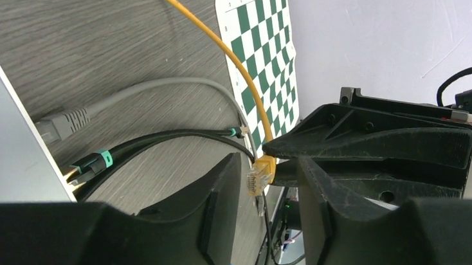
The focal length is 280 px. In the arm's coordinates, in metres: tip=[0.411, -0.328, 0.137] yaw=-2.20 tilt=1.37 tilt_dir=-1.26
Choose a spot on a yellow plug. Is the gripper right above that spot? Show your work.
Yellow plug: pixel (260, 176)
Spot straight below the gripper: (114, 153)
Offset right in the picture ≈ -0.004 m
Offset up in the picture ≈ -0.009 m
Picture right, in the arm's axes = (cos(yaw), sin(yaw)) = (cos(-2.20), sin(-2.20)) = (-0.589, -0.808)
Picture up, in the arm's axes = (-sin(yaw), cos(yaw)) = (0.808, -0.589)
Move = offset right × picture right + offset up × picture up = -0.004 × (-0.589, -0.808) + (-0.009) × (0.808, -0.589) = (-0.005, 0.009) m
New position = tip + move = (0.411, -0.328) + (-0.005, 0.009) = (0.406, -0.319) m
Distance to move = √((-0.005)² + 0.009²) = 0.010 m
Lined up (within 0.02 m)? 0.010 < 0.02, so yes
